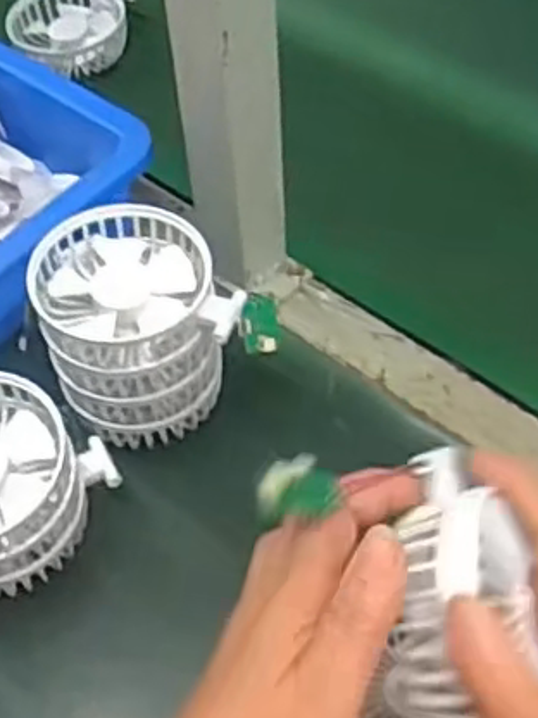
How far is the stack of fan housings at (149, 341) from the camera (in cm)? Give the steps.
Opposite edges: (135, 203), (135, 449)
Real span ≈ 13.1 cm
Span in the image = 449 − 203 = 246 px
Focal length ≈ 960 px
Depth = focal length × real span / span in the image = 960 × 13.1 / 246 = 51.1 cm
